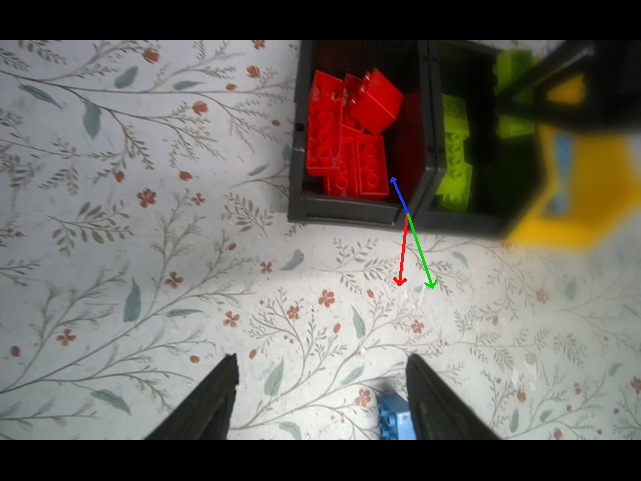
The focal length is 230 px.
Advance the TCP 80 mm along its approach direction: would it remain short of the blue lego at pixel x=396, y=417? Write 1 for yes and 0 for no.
0
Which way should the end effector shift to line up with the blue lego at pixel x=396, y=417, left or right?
right
